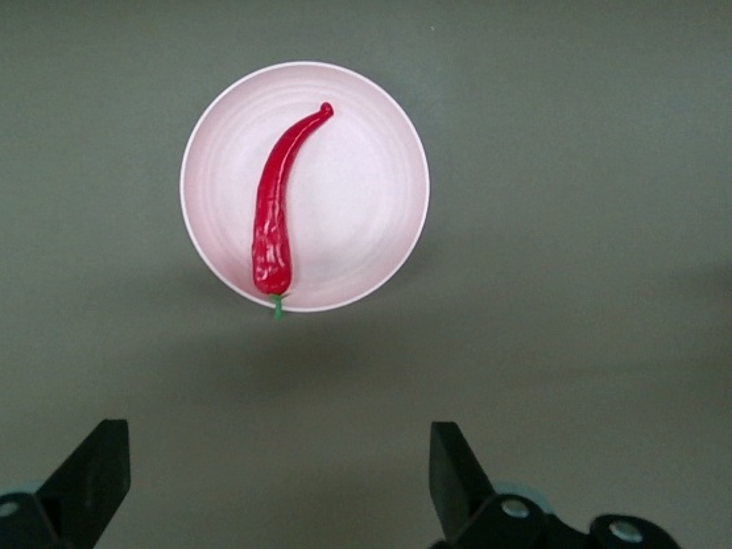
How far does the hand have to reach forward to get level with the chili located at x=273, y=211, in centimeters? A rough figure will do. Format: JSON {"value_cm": 25}
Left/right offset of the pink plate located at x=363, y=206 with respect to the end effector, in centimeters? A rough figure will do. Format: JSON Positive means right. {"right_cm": 5}
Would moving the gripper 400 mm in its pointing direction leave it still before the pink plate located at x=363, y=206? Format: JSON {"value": false}
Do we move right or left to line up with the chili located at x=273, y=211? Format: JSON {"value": "left"}
